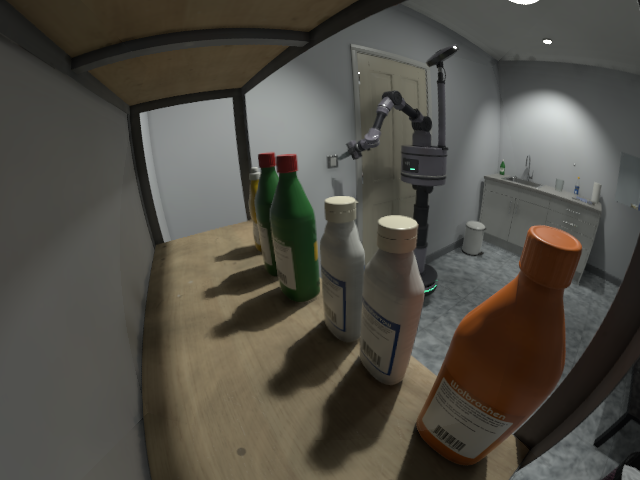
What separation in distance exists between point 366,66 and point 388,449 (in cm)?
199.5

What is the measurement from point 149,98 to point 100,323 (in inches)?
26.82

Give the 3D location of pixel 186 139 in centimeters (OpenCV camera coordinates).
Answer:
(-71.2, -53.6, 116.0)

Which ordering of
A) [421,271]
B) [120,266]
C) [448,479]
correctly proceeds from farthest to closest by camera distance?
[421,271], [120,266], [448,479]

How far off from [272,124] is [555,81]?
3516mm

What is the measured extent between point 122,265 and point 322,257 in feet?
1.30

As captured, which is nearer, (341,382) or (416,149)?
(341,382)

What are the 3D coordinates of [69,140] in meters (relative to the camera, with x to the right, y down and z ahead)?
(-0.353, -0.140, 0.215)

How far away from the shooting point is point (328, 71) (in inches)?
55.44

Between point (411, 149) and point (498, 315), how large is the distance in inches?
64.63

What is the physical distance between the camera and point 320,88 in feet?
4.69

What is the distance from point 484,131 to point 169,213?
3416 mm

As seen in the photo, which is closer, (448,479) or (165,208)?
(448,479)

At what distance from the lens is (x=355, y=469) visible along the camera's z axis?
0.624 ft

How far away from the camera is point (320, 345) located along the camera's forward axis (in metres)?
0.37

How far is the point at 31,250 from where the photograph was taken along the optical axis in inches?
4.89

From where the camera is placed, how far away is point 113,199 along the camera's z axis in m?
0.41

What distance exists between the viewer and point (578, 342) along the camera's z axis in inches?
47.65

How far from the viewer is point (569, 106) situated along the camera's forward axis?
1.73 meters

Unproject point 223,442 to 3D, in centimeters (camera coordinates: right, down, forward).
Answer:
(-11.4, 23.8, 21.9)

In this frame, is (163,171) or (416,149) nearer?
(163,171)

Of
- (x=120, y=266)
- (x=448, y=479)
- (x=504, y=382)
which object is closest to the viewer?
(x=504, y=382)

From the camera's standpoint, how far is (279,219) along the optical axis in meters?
0.41
